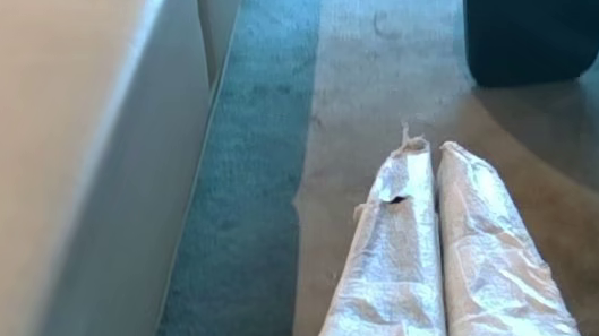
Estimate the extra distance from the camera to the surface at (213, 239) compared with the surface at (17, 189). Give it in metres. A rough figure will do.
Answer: roughly 0.6 m
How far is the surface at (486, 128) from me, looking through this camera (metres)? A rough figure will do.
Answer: roughly 1.3 m
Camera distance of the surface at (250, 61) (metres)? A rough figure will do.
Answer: roughly 1.4 m
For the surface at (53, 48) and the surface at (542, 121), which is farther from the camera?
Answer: the surface at (542, 121)
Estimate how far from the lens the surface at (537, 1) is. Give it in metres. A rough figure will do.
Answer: roughly 1.2 m
